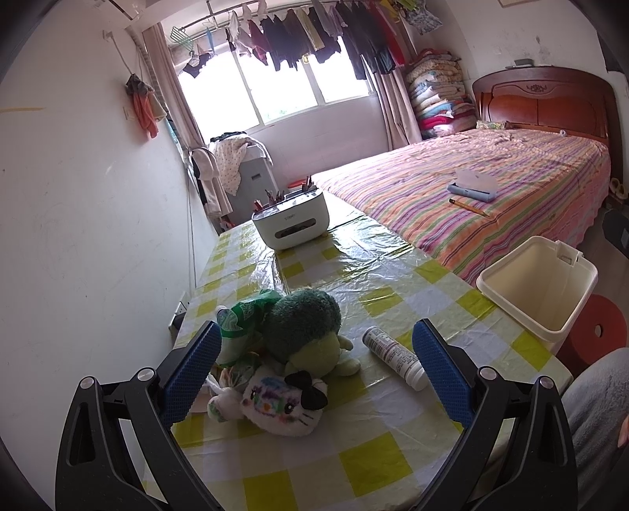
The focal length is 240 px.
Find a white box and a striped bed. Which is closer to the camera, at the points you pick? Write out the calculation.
White box: at (291, 221), depth: about 61.2 cm
Striped bed: at (406, 190), depth: about 76.2 cm
Depths: 61.2 < 76.2
Closer to the camera: white box
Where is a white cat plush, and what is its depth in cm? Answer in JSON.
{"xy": [274, 405], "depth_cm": 21.3}
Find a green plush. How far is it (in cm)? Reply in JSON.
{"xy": [309, 334], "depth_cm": 25.3}
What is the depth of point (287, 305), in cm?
26.0
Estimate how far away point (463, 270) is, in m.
0.410
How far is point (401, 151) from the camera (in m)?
1.480
